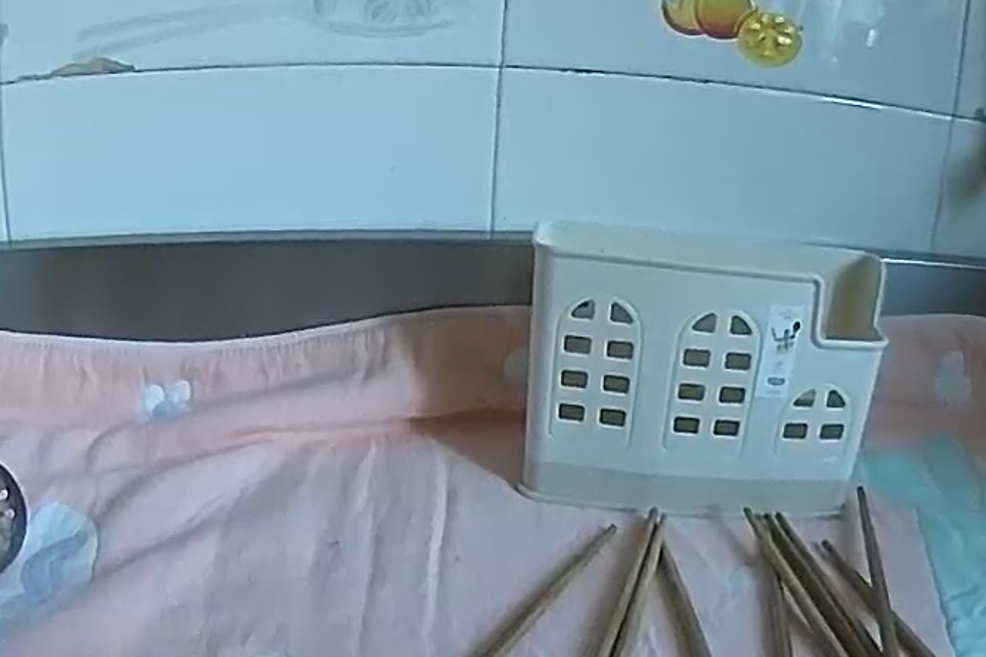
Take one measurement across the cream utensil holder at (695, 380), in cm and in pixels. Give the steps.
Physical size ≈ 19.1 cm
Edge pixels: (526, 362), (875, 388)
Size in the image = √((875 - 526)² + (388 - 362)²) = 350 px
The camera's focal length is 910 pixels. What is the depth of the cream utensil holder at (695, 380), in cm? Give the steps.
Distance from the camera = focal length × physical size / size in the image = 910 × 19.1 / 350 = 49.7 cm
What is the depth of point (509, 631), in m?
0.391
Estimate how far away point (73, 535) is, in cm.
41.8
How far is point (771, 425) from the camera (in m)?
0.484
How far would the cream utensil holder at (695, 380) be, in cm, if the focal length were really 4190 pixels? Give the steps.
Distance from the camera = focal length × physical size / size in the image = 4190 × 19.1 / 350 = 228.7 cm
